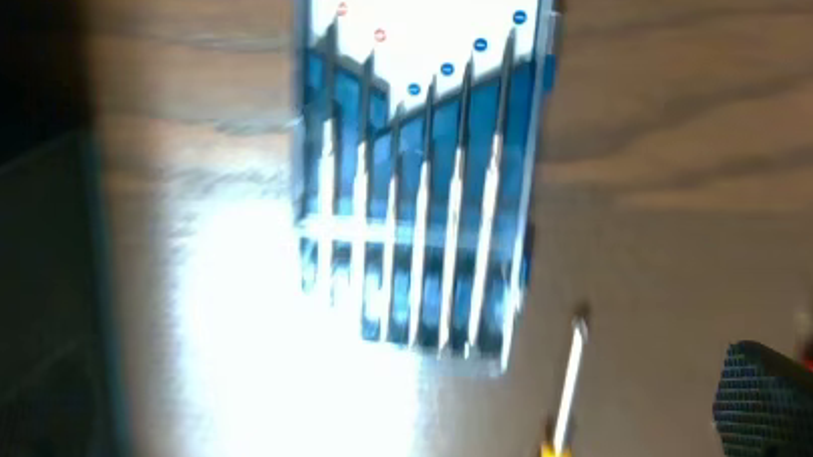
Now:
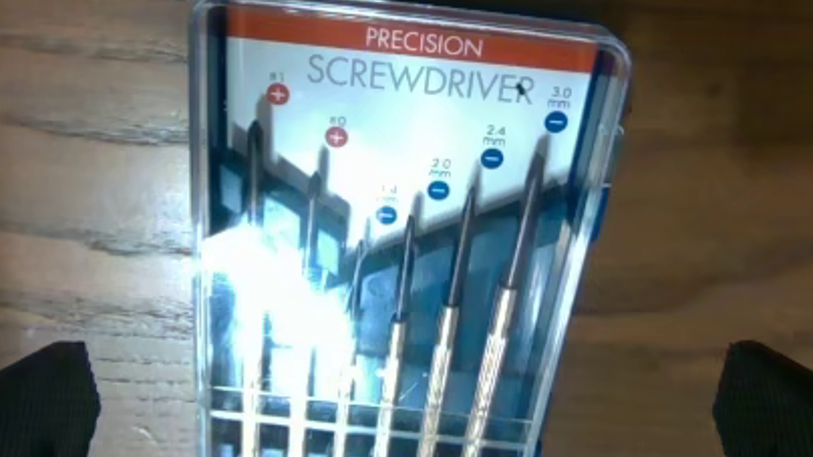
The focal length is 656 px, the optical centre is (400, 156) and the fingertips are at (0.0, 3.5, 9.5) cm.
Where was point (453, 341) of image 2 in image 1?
[463, 177]
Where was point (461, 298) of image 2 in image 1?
[466, 147]
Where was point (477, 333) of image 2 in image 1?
[479, 170]
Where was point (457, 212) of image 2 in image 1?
[459, 85]
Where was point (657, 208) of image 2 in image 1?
[591, 77]
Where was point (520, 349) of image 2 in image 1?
[508, 184]
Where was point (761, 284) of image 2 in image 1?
[672, 131]
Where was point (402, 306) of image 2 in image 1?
[427, 156]
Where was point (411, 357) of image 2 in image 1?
[435, 190]
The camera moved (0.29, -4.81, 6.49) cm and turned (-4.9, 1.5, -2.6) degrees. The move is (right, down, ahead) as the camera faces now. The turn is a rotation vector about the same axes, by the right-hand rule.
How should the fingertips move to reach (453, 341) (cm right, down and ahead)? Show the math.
Same point in image 1: (463, 177)
Lens distortion: small
Without the rotation = (463, 177) rotated by (4.9, -1.5, 2.6) degrees = (446, 123)
Shift in y = 123 - 341 = -218 px
Pixels from centre = 123 - 156 = -33 px
Depth = (focal length × move down - pixels from centre × move ahead) / shift = (656 × (-4.81) - (-33) × 6.49) / (-218) = (-3155.36 - (-214.17)) / (-218) = -2941.19 / (-218) = 13.5 cm
Right of the camera = (x - centre x) × depth / focal length = (453 - 400) × 13.5 / 656 = 1.1 cm
Down from the camera = (y - centre y) × depth / focal length = (341 - 156) × 13.5 / 656 = 3.8 cm
Offset = (right, down, depth) - fingertips = (1.1, 3.8, 13.5) - (0.0, 3.5, 9.5) = (1.1, 0.3, 4.0) cm
Between the fingers? no
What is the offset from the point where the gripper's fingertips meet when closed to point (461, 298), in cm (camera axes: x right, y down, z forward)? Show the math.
Same point in image 1: (466, 147)
Lens distortion: small
Without the rotation = (466, 147) rotated by (4.9, -1.5, 2.6) degrees = (451, 93)
Shift in y = 93 - 298 = -205 px
Pixels from centre = 93 - 156 = -63 px
Depth = (focal length × move down - pixels from centre × move ahead) / shift = (656 × (-4.81) - (-63) × 6.49) / (-205) = (-3155.36 - (-408.87)) / (-205) = -2746.49 / (-205) = 13.4 cm
Right of the camera = (x - centre x) × depth / focal length = (461 - 400) × 13.4 / 656 = 1.2 cm
Down from the camera = (y - centre y) × depth / focal length = (298 - 156) × 13.4 / 656 = 2.9 cm
Offset = (right, down, depth) - fingertips = (1.2, 2.9, 13.4) - (0.0, 3.5, 9.5) = (1.2, -0.6, 3.9) cm
Between the fingers? no
